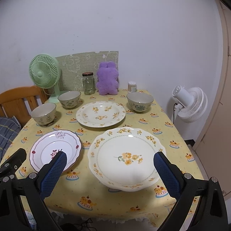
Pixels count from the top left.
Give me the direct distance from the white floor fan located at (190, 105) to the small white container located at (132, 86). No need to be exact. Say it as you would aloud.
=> forty-four centimetres
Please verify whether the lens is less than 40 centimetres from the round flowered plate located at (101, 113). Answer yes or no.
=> no
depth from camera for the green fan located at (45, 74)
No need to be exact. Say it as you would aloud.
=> forty-seven centimetres
